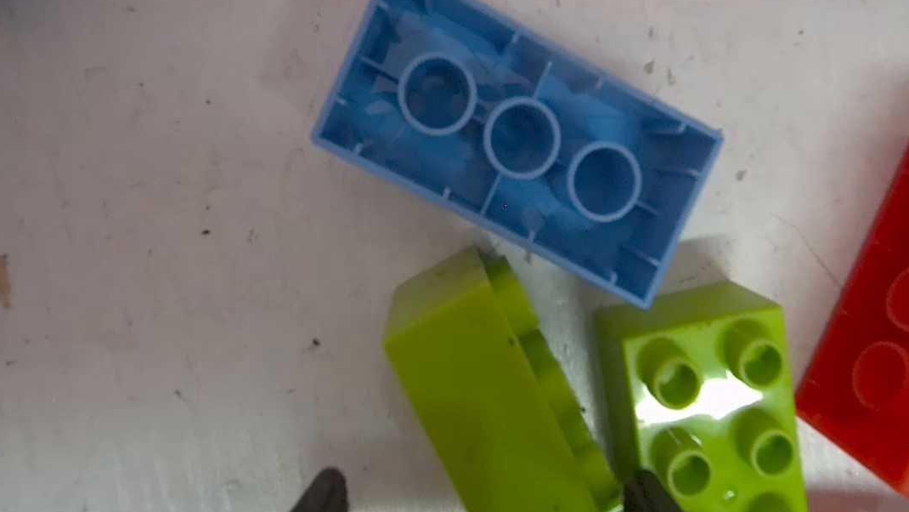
If you spun the picture half a turn, which of the studs-up green neighbour at (715, 432) or the upturned blue brick at (516, 128) would sit lower in the frame?
=> the upturned blue brick
If the upturned blue brick at (516, 128) and the studs-up green neighbour at (715, 432) were packed in a box in reverse order from how the photo shows them, which side would the upturned blue brick at (516, 128) be on, right or left?
=> right
Taking image rows numbered from the bottom, is the row of the upturned blue brick at (516, 128) minus the row of the green brick at (502, 477) negative or positive?
=> positive
